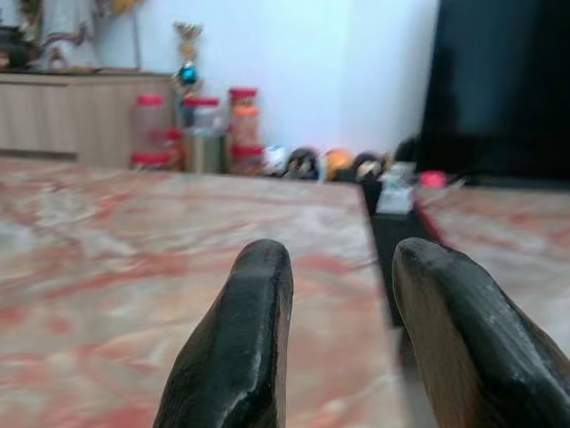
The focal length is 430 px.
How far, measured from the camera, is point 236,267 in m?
0.086

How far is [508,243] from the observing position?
1.780 ft

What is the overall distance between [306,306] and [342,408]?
12.1 centimetres

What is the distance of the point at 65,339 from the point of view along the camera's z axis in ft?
1.048

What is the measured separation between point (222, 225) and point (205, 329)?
1.651 feet

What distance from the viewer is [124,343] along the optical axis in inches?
12.46

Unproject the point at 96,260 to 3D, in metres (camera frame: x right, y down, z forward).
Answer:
(-0.197, 0.049, 0.451)

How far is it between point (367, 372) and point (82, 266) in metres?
0.305

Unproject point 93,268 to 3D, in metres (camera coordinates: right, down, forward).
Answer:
(-0.193, 0.056, 0.433)

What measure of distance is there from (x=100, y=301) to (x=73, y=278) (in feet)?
0.194

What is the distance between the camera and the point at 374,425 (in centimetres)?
24.9

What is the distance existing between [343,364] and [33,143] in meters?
0.981

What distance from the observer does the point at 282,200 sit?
746mm

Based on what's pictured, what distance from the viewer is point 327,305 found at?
378 millimetres

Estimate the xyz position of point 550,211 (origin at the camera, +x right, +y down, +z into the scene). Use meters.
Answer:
(0.483, -0.003, 0.757)

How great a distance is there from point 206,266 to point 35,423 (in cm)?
21.9

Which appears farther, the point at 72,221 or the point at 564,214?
the point at 564,214

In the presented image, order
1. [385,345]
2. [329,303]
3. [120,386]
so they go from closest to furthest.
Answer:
[120,386], [385,345], [329,303]

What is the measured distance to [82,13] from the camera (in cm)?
130.3

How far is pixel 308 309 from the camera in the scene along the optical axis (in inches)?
14.68

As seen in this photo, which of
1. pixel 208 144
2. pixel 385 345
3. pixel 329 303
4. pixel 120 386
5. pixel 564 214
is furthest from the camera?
pixel 208 144

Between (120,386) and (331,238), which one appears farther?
(331,238)

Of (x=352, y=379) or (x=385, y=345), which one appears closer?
(x=352, y=379)
